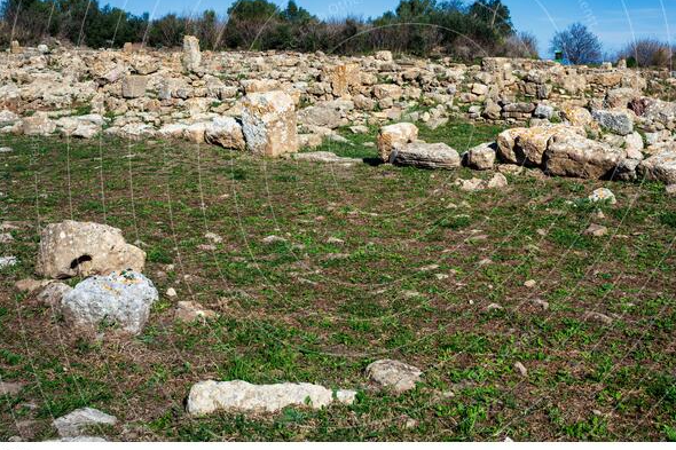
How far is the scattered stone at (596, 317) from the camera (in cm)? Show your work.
Endpoints: (584, 314), (613, 322)
Real size ≈ 33.2 cm
Size in pixels = √((613 - 584)² + (322 - 314)²) = 30 px
Focal length ≈ 600 px
Distance = focal length · real size / size in pixels = 600 · 33.2 / 30 = 664.0 cm
